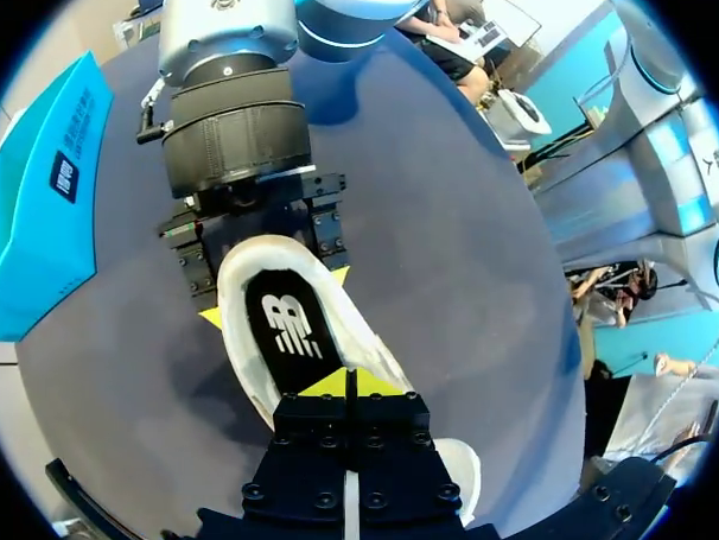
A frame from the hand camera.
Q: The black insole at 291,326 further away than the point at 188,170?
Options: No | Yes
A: Yes
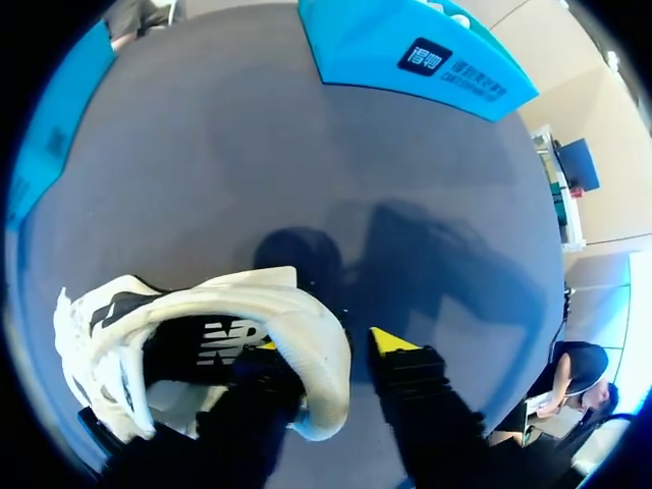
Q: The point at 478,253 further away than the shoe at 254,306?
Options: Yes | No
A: Yes
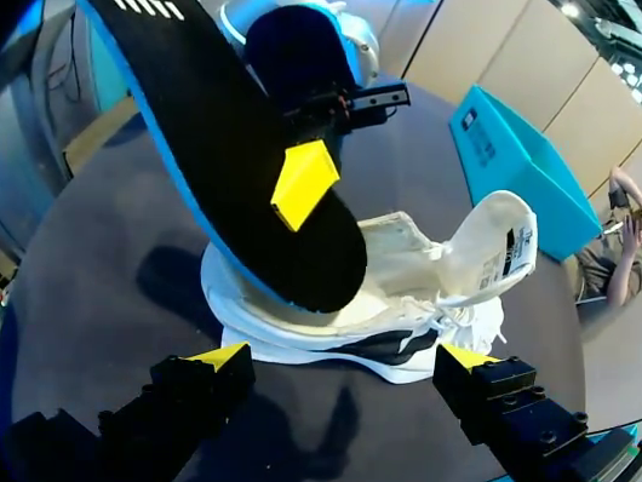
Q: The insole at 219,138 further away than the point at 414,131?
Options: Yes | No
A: No
